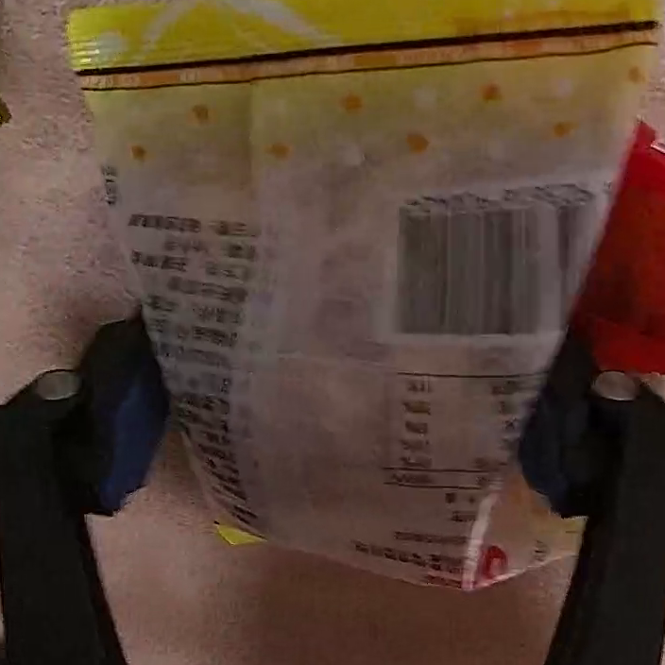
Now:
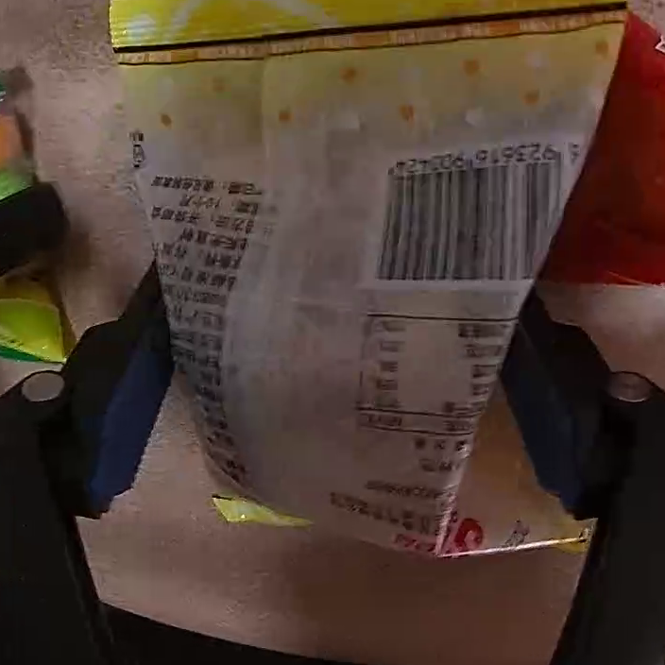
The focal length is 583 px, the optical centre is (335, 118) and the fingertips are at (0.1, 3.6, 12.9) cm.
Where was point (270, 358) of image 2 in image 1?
[281, 418]
